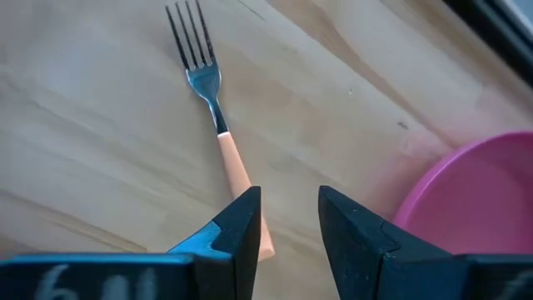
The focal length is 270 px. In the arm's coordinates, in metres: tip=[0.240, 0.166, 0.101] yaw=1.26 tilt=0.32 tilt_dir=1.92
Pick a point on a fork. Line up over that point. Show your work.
Fork: at (215, 118)
Where the gripper would land: (245, 154)
Gap right in the picture ≈ -0.024 m
Gap up in the picture ≈ 0.029 m
Picture right, in the arm's axes = (cos(yaw), sin(yaw)) = (cos(1.26), sin(1.26)) = (0.306, 0.952)
Picture up, in the arm's axes = (-sin(yaw), cos(yaw)) = (-0.952, 0.306)
Move = gap right × picture right + gap up × picture up = -0.024 × (0.306, 0.952) + 0.029 × (-0.952, 0.306) = (-0.035, -0.014) m
New position = tip + move = (0.240, 0.166) + (-0.035, -0.014) = (0.205, 0.152) m
Length of the move = √((-0.035)² + (-0.014)²) = 0.038 m
Lined up to begin with (within 0.02 m)? 0.038 ≥ 0.02, so no
